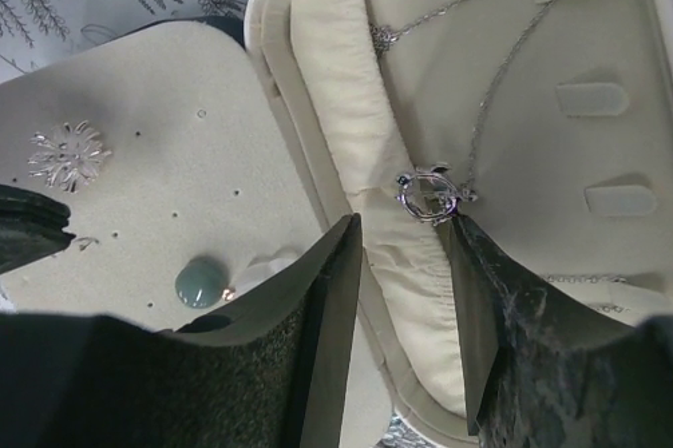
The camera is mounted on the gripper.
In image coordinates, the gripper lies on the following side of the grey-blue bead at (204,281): right.
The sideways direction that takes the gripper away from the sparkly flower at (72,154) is right.
